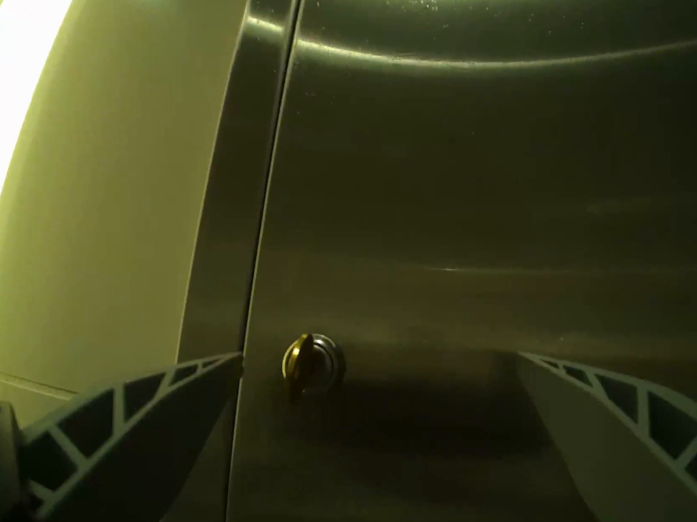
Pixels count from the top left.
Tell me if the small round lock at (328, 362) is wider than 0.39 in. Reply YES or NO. YES
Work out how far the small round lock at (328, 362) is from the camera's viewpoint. about 5.5 in
